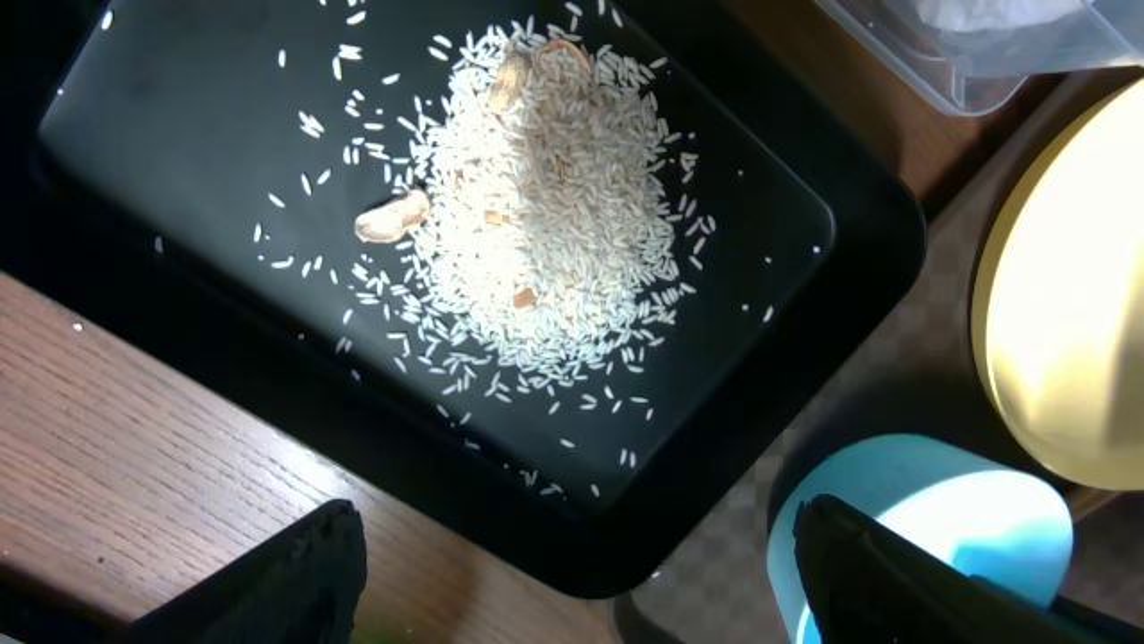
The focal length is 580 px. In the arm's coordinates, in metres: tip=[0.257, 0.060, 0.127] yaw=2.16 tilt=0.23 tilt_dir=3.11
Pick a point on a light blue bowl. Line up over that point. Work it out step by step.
Light blue bowl: pixel (978, 512)
Where the gripper would land: (528, 319)
Offset right in the image ~ 0.164 m
Offset up in the image ~ -0.066 m
Image right, in the arm's axes = (cos(yaw), sin(yaw)) = (cos(2.16), sin(2.16)) = (-0.556, 0.831)
Image up, in the arm's axes = (-sin(yaw), cos(yaw)) = (-0.831, -0.556)
Move = offset right * image right + offset up * image up = 0.164 * (-0.556, 0.831) + (-0.066) * (-0.831, -0.556) = (-0.036, 0.173) m
Target = tip + move = (0.257, 0.060) + (-0.036, 0.173) = (0.221, 0.233) m
Length of the move = sqrt((-0.036)**2 + 0.173**2) = 0.177 m
Lined up before moving (within 0.02 m)? 0.177 >= 0.02, so no
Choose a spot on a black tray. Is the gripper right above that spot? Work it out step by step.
Black tray: pixel (172, 140)
Where the gripper would land: (528, 319)
Offset right in the image ~ -0.119 m
Offset up in the image ~ 0.064 m
Image right, in the arm's axes = (cos(yaw), sin(yaw)) = (cos(2.16), sin(2.16)) = (-0.556, 0.831)
Image up, in the arm's axes = (-sin(yaw), cos(yaw)) = (-0.831, -0.556)
Move = offset right * image right + offset up * image up = -0.119 * (-0.556, 0.831) + 0.064 * (-0.831, -0.556) = (0.013, -0.134) m
Target = tip + move = (0.257, 0.060) + (0.013, -0.134) = (0.270, -0.074) m
Length of the move = sqrt(0.013**2 + (-0.134)**2) = 0.135 m
Lined up (within 0.02 m)? 0.135 >= 0.02, so no
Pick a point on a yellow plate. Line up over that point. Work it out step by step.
Yellow plate: pixel (1059, 288)
Where the gripper would land: (528, 319)
Offset right in the image ~ 0.225 m
Offset up in the image ~ 0.008 m
Image right, in the arm's axes = (cos(yaw), sin(yaw)) = (cos(2.16), sin(2.16)) = (-0.556, 0.831)
Image up, in the arm's axes = (-sin(yaw), cos(yaw)) = (-0.831, -0.556)
Move = offset right * image right + offset up * image up = 0.225 * (-0.556, 0.831) + 0.008 * (-0.831, -0.556) = (-0.132, 0.183) m
Target = tip + move = (0.257, 0.060) + (-0.132, 0.183) = (0.125, 0.243) m
Length of the move = sqrt((-0.132)**2 + 0.183**2) = 0.226 m
Lined up before moving (within 0.02 m)? 0.226 >= 0.02, so no
